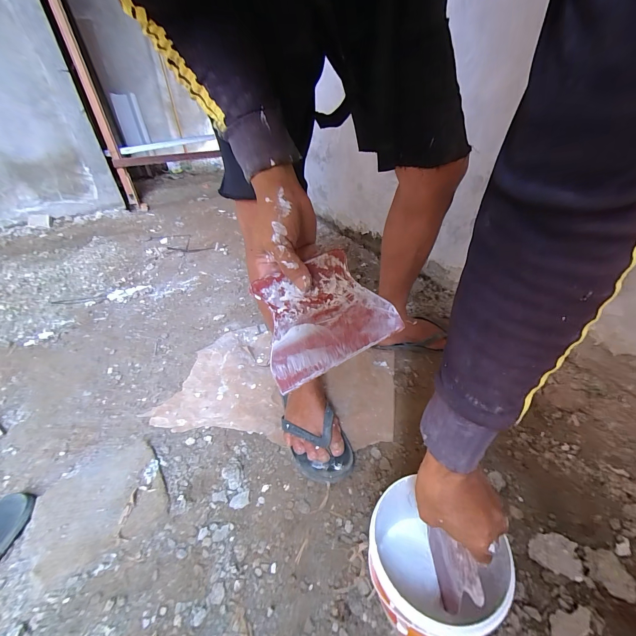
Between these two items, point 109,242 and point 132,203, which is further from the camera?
point 132,203

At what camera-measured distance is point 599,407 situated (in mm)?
634

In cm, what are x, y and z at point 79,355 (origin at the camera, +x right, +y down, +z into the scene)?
(-68.4, 10.8, 87.3)

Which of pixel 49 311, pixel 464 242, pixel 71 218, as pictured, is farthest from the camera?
pixel 71 218

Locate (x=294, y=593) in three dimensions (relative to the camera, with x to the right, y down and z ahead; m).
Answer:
(-0.033, 0.399, 0.441)

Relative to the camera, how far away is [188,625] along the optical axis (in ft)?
1.36

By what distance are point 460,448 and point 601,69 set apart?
0.887 ft

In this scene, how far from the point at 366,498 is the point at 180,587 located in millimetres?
314

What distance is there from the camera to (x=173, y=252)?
1.44 m

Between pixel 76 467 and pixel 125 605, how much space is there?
285mm

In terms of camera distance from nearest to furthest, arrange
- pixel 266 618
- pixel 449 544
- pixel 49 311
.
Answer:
pixel 449 544
pixel 266 618
pixel 49 311

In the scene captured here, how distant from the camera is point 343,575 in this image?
0.45 meters

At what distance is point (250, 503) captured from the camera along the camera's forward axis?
54.4 cm

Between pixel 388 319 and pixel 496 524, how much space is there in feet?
0.77

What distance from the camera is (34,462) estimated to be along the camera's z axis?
614 millimetres

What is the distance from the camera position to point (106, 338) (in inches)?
37.50

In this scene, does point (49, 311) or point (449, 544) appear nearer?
point (449, 544)

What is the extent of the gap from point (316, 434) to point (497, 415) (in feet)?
1.33

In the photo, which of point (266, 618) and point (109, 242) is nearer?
point (266, 618)

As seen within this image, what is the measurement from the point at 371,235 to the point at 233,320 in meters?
0.67

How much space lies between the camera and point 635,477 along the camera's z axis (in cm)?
54.6

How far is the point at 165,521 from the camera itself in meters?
0.52

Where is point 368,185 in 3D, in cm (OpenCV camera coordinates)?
(20.8, -54.1, 124.5)
